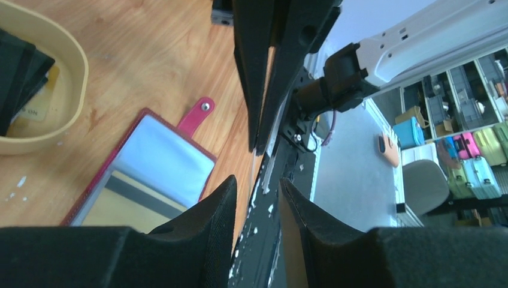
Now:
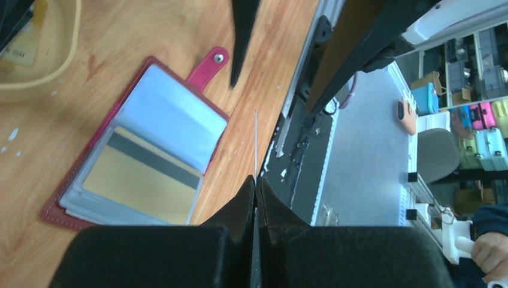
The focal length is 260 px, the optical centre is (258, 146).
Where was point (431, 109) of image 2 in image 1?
[417, 141]
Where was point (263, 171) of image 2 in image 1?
[251, 207]
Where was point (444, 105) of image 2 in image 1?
[429, 137]
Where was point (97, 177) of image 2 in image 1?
[95, 217]
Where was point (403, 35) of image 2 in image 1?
[366, 79]
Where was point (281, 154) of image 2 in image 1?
[267, 191]
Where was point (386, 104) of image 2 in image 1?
[367, 139]
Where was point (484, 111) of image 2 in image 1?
[467, 141]
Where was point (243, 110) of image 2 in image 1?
[229, 151]
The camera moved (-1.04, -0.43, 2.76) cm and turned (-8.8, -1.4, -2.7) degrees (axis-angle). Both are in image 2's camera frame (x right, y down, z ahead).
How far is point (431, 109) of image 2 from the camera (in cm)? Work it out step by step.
Match in image 1: (417, 141)
Lens distortion: small
Without the rotation = (417, 141) rotated by (8.8, 1.4, 2.7) degrees = (429, 108)
Parallax in x = 429 − 431 = -2 px, too small to triangulate
Depth ≈ 334.5 cm
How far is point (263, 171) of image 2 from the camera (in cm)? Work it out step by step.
Match in image 1: (251, 207)
Lens distortion: small
Without the rotation = (251, 207) rotated by (8.8, 1.4, 2.7) degrees = (256, 166)
Parallax in x = 256 − 263 = -7 px, too small to triangulate
Depth ≈ 33.2 cm
